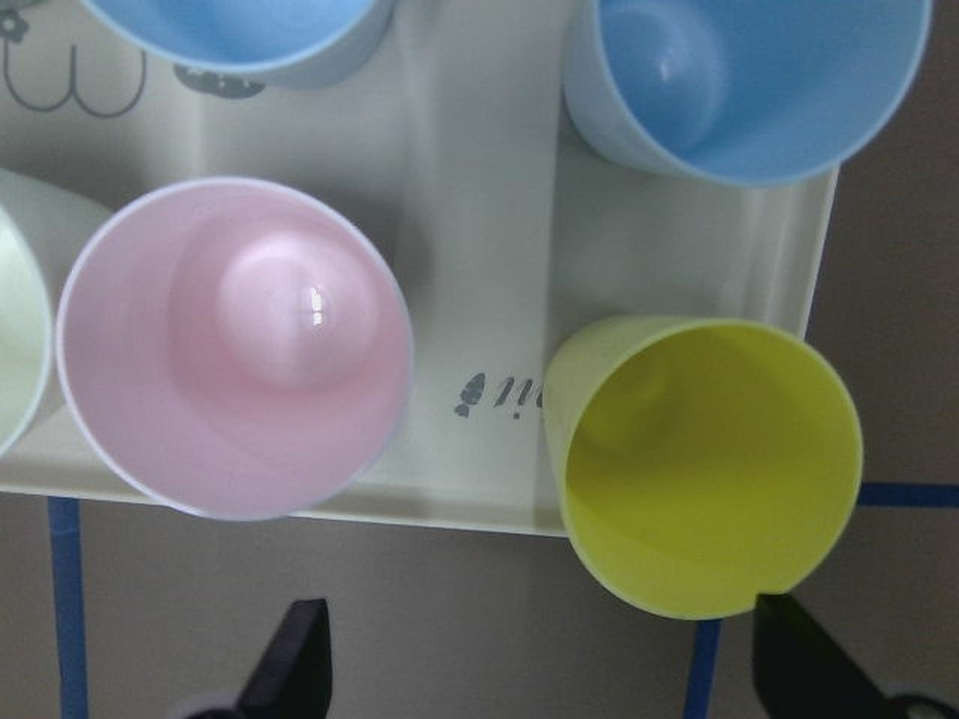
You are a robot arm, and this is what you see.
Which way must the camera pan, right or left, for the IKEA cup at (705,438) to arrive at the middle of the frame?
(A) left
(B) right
B
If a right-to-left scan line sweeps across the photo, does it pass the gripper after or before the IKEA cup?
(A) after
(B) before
A
